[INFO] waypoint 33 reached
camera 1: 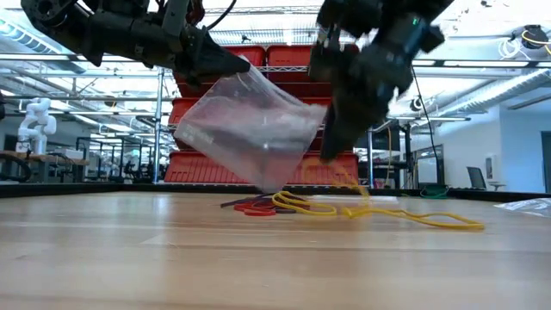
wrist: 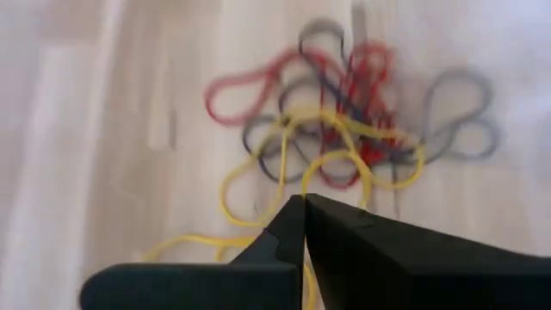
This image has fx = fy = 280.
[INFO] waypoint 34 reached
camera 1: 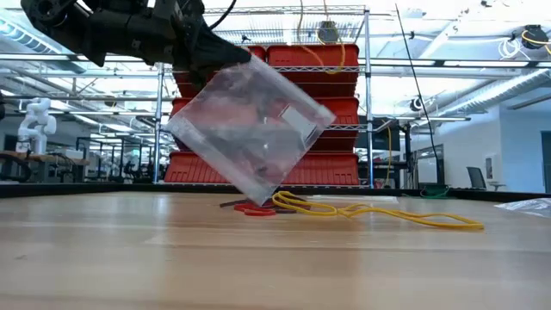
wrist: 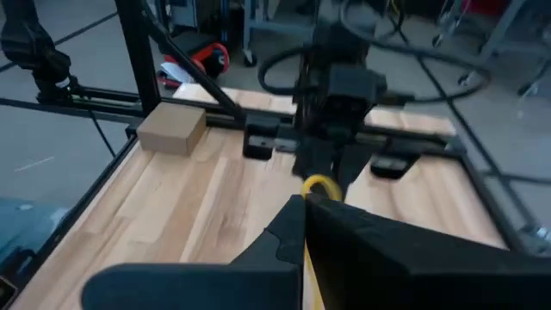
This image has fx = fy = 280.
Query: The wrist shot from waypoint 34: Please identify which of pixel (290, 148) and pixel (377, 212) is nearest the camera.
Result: Pixel (290, 148).
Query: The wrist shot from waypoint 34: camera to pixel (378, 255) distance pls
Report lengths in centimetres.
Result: Roughly 5 centimeters.
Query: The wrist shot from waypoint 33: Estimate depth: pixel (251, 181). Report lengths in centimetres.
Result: Roughly 17 centimeters.
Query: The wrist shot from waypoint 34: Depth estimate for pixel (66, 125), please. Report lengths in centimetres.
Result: Roughly 177 centimeters.
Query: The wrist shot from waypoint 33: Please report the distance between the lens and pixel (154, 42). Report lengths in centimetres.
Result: Roughly 19 centimeters.
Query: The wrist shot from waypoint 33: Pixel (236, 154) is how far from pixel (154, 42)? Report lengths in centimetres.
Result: Roughly 10 centimeters.
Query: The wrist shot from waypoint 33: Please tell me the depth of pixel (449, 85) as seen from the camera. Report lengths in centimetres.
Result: Roughly 17 centimeters.
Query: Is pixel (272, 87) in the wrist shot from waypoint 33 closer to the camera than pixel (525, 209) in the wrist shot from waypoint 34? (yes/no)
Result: Yes.
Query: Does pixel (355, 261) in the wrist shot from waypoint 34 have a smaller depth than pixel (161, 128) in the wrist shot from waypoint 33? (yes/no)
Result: Yes.
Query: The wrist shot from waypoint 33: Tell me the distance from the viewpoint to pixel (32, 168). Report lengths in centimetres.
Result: Roughly 18 centimeters.
